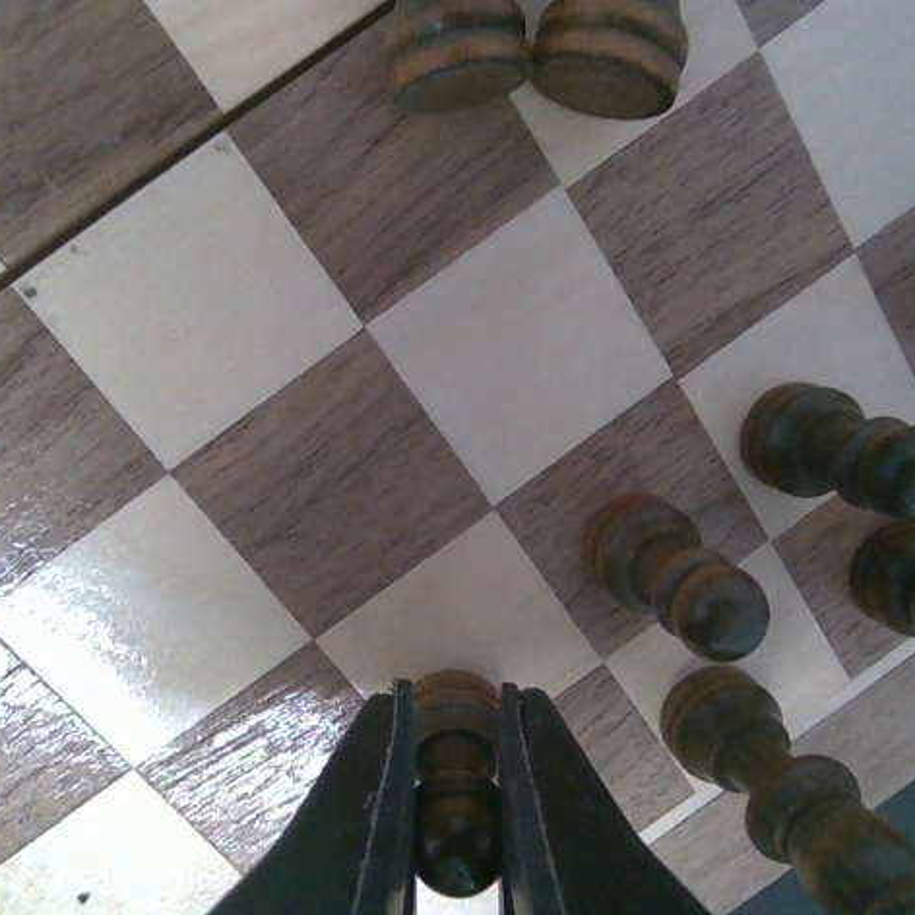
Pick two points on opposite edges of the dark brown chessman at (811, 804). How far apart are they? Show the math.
Actual size ≈ 1.5 cm
Endpoints: (763, 854), (846, 770)
Size in pixels = √((846 - 763)² + (854 - 770)²) = 118 px
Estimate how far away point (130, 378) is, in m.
0.092
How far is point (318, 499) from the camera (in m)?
0.099
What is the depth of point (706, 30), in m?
0.094
